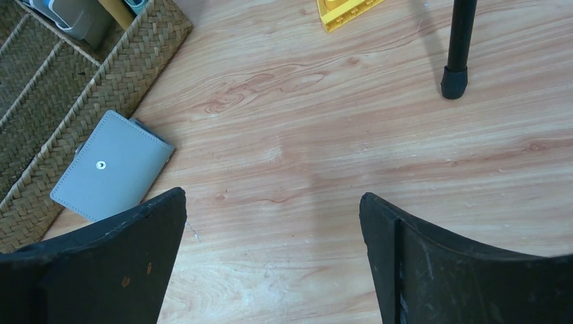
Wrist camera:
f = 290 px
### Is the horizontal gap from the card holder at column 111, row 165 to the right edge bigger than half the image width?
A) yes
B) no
A

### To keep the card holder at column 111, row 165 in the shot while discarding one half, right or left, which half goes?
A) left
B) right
B

